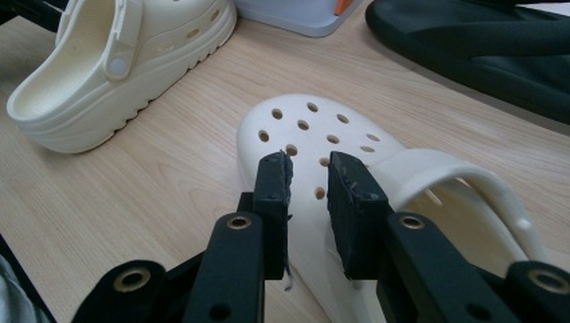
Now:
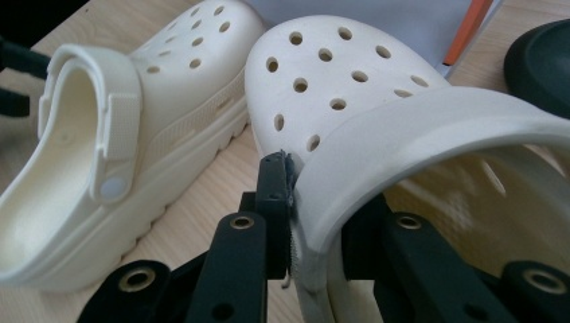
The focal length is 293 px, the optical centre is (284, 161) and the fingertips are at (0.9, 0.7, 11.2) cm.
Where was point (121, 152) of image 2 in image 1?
[127, 40]
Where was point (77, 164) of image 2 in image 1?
[80, 69]
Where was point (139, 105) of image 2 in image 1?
[141, 12]
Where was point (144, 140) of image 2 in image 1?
[141, 39]
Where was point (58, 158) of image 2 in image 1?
[67, 62]
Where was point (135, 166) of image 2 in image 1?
[133, 57]
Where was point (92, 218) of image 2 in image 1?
[99, 88]
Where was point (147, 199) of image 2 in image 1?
[138, 88]
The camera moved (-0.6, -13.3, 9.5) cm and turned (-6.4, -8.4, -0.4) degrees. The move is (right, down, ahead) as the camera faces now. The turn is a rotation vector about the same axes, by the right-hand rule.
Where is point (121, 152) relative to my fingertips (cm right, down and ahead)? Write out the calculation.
In image 1: (127, 40)
Lens distortion: small
With the camera's turn undone = (127, 40) rotated by (6.4, 8.4, 0.4) degrees = (173, 8)
Shift in y = 8 - 152 = -144 px
Pixels from centre = 8 - 161 = -153 px
Depth = (focal length * move down - pixels from centre * move ahead) / shift = (293 * (-13.3) - (-153) * 9.5) / (-144) = (-3896.9 - (-1453.5)) / (-144) = -2443.4 / (-144) = 17.0 cm
Right of the camera = (x - centre x) * depth / focal length = (121 - 284) * 17.0 / 293 = -9.5 cm
Down from the camera = (y - centre y) * depth / focal length = (152 - 161) * 17.0 / 293 = -0.5 cm
Offset = (right, down, depth) - fingertips = (-9.5, -0.5, 17.0) - (0.9, 0.7, 11.2) = (-10.4, -1.2, 5.8) cm
If I closed now, would that point be between the fingertips? no
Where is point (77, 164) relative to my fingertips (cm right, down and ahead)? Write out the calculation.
In image 1: (80, 69)
Lens distortion: small
With the camera's turn undone = (80, 69) rotated by (6.4, 8.4, 0.4) degrees = (132, 40)
Shift in y = 40 - 164 = -124 px
Pixels from centre = 40 - 161 = -121 px
Depth = (focal length * move down - pixels from centre * move ahead) / shift = (293 * (-13.3) - (-121) * 9.5) / (-124) = (-3896.9 - (-1149.5)) / (-124) = -2747.4 / (-124) = 22.2 cm
Right of the camera = (x - centre x) * depth / focal length = (77 - 284) * 22.2 / 293 = -15.7 cm
Down from the camera = (y - centre y) * depth / focal length = (164 - 161) * 22.2 / 293 = 0.2 cm
Offset = (right, down, depth) - fingertips = (-15.7, 0.2, 22.2) - (0.9, 0.7, 11.2) = (-16.6, -0.5, 11.0) cm
If I closed now, would that point be between the fingertips? no
